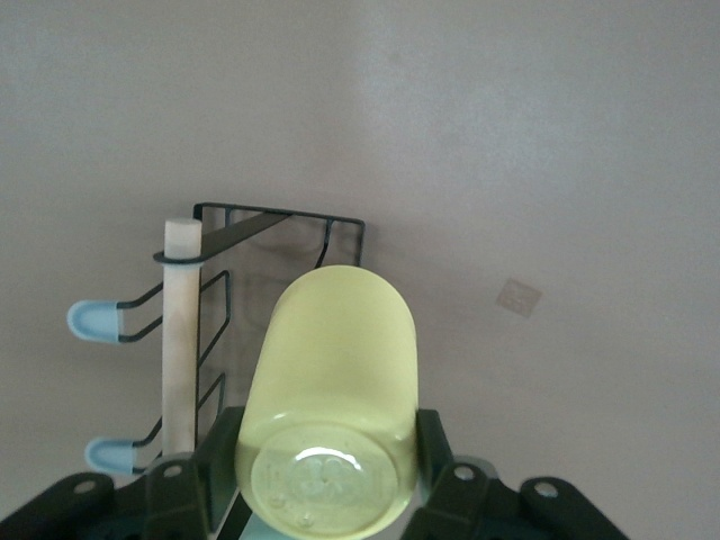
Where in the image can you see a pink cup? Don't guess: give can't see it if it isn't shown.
can't see it
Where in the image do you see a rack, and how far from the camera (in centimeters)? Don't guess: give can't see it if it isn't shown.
(239,233), 23 cm
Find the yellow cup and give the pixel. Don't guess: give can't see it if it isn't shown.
(332,372)
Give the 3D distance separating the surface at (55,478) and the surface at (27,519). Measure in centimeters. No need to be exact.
41 cm
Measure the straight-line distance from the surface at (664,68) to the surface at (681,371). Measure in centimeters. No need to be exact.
23 cm
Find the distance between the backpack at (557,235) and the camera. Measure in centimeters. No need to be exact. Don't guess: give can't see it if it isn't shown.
can't see it
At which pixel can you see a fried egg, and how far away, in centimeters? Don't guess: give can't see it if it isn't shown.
can't see it
